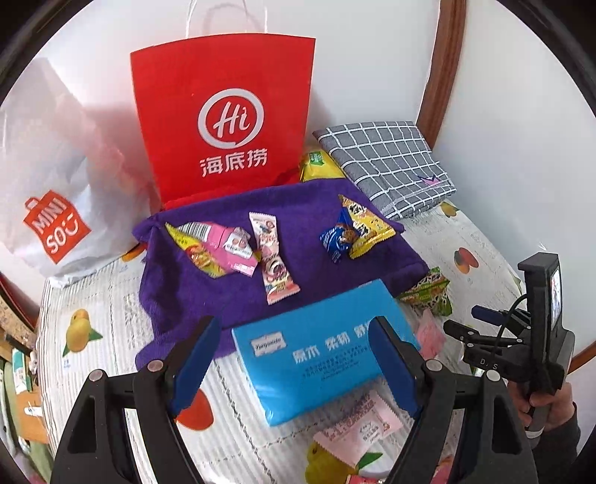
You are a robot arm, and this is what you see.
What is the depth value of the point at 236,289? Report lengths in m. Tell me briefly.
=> Somewhere near 0.262 m.
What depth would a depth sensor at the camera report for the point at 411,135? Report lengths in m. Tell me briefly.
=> Estimated at 0.475 m.
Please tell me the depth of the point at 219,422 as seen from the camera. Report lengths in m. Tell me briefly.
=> Depth: 0.168 m.
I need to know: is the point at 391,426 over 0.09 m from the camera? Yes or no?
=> Yes
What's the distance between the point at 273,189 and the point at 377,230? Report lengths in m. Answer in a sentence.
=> I get 0.167 m.
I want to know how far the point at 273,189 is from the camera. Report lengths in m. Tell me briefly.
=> Looks like 0.343 m.
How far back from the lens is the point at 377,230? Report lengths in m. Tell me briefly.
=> 0.296 m or so.
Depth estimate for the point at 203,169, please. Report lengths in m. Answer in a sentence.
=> That's 0.278 m.
